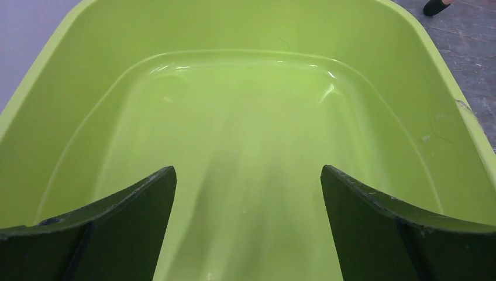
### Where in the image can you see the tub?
(234,23)

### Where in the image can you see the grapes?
not in this picture

